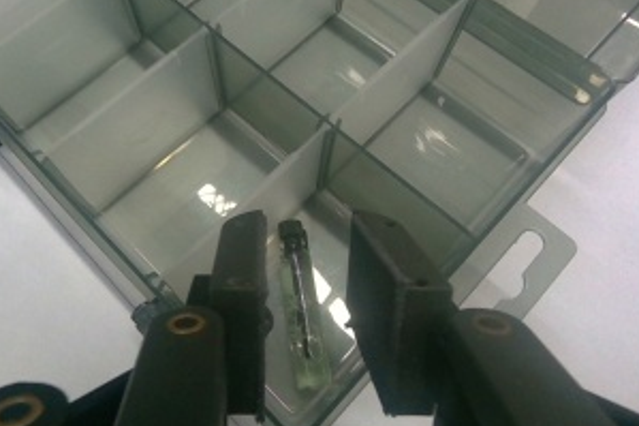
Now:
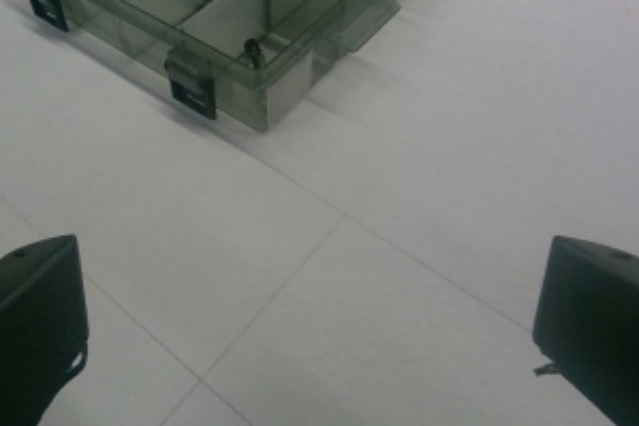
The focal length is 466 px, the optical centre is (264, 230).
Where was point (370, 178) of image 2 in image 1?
out of view
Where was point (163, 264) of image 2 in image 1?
out of view
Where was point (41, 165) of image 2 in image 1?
out of view
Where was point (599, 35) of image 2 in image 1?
out of view
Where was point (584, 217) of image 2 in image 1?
out of view
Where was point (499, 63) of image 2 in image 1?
out of view
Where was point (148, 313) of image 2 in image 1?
out of view
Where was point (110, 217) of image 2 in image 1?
out of view
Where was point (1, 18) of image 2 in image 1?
out of view
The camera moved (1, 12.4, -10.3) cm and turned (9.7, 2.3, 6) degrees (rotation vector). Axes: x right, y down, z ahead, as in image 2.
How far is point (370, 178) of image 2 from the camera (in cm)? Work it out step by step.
Same point in image 1: out of view, so can't triangulate
Depth by eye ≈ 21.5 cm
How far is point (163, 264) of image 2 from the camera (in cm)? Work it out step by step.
Same point in image 1: out of view, so can't triangulate
Depth by eye ≈ 19.7 cm
